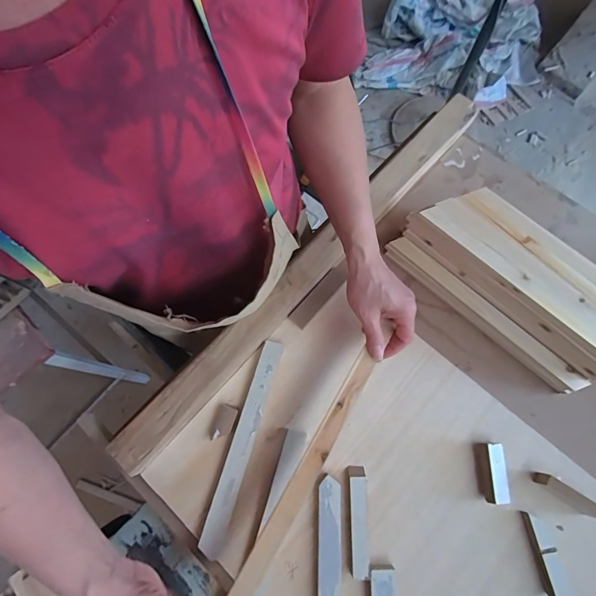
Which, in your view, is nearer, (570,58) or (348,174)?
(348,174)

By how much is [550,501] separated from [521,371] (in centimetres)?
17.9

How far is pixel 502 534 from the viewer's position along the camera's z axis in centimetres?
50.1

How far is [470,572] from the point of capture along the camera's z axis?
1.602ft

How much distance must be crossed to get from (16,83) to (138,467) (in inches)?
19.03

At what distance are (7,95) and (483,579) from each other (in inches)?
26.32

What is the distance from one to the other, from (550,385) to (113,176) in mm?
640

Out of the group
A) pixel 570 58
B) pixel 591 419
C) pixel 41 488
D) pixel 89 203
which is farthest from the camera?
pixel 570 58

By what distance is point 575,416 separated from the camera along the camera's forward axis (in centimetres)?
55.7

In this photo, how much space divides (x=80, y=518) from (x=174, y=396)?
0.172m

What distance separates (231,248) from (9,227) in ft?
0.569

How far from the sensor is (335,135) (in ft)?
1.471

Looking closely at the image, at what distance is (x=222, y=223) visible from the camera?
302 mm

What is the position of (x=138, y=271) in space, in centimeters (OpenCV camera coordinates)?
(-13.4, -2.3, 30.8)

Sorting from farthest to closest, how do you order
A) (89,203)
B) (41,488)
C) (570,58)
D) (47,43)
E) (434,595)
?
(570,58), (434,595), (41,488), (89,203), (47,43)

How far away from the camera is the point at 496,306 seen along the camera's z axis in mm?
574

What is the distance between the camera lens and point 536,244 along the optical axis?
53.4 cm

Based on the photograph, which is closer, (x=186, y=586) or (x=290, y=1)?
(x=290, y=1)

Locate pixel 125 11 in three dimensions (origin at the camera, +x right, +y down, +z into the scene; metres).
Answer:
(-0.075, -0.125, 0.159)

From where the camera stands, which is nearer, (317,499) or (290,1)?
(290,1)

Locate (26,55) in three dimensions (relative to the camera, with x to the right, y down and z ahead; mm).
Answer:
(-112, -100, 150)

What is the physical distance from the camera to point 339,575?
18.77 inches

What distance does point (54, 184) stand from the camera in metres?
0.197
